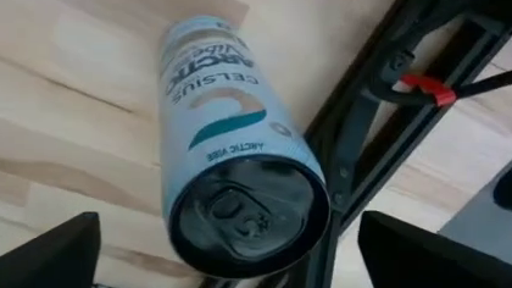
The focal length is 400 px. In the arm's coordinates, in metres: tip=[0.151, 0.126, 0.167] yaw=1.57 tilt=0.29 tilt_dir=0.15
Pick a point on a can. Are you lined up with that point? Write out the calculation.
Can: pixel (233, 148)
Where the gripper would land: (231, 182)
Gap right in the picture ≈ 0.000 m
Gap up in the picture ≈ 0.012 m
Picture right, in the arm's axes = (cos(yaw), sin(yaw)) = (cos(1.57), sin(1.57)) = (0.001, 1.000)
Picture up, in the arm's axes = (-sin(yaw), cos(yaw)) = (-1.000, 0.001)
Move = gap right × picture right + gap up × picture up = 0.000 × (0.001, 1.000) + 0.012 × (-1.000, 0.001) = (-0.012, 0.000) m
Goal = tip + move = (0.151, 0.126) + (-0.012, 0.000) = (0.139, 0.126) m
Distance to move = √((-0.012)² + 0.000²) = 0.012 m
Lined up (within 0.02 m)? 0.012 < 0.02, so yes
